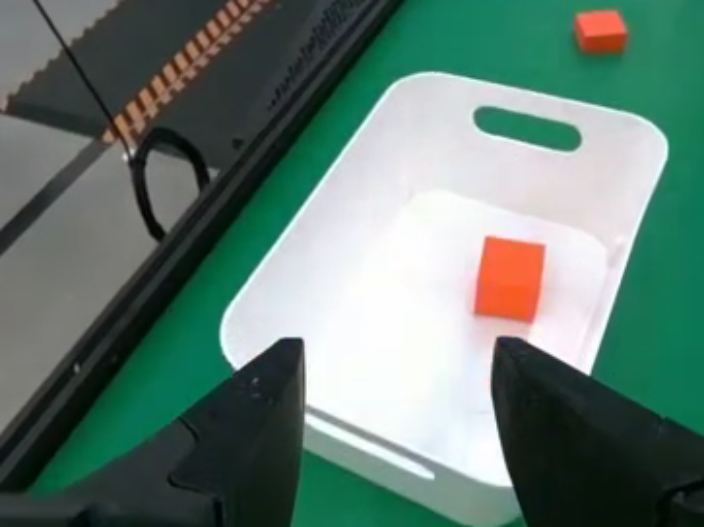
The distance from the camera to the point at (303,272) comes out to 28.6 centimetres.
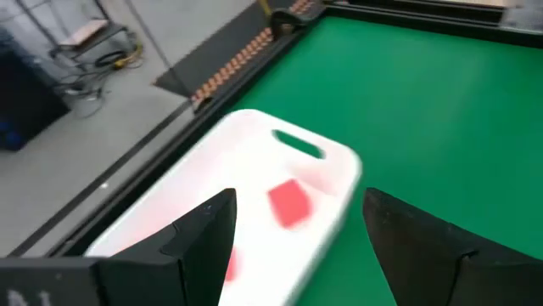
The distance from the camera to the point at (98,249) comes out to 20.4 centimetres.
